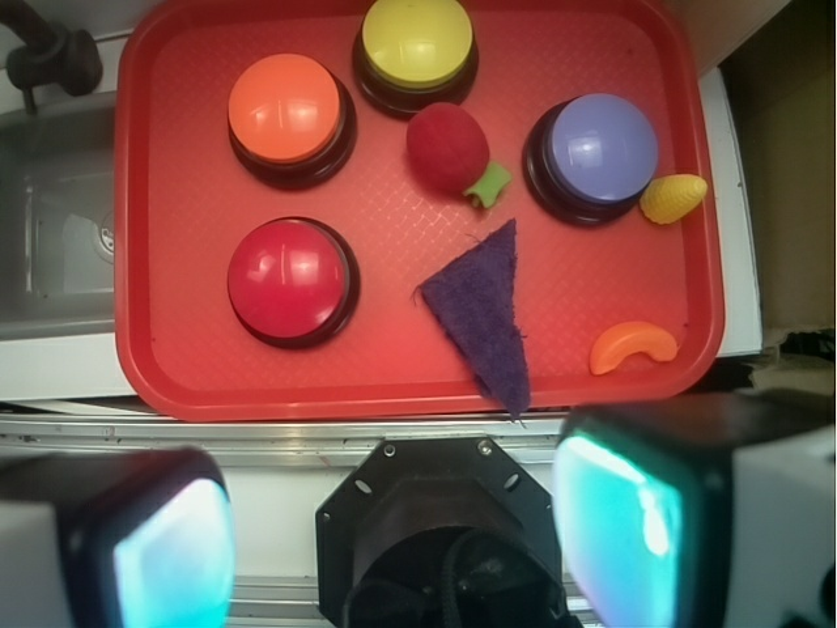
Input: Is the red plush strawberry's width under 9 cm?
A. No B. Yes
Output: B. Yes
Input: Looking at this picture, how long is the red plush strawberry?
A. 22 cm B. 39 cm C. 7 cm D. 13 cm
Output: C. 7 cm
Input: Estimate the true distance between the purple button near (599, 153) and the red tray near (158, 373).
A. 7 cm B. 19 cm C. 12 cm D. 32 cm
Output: D. 32 cm
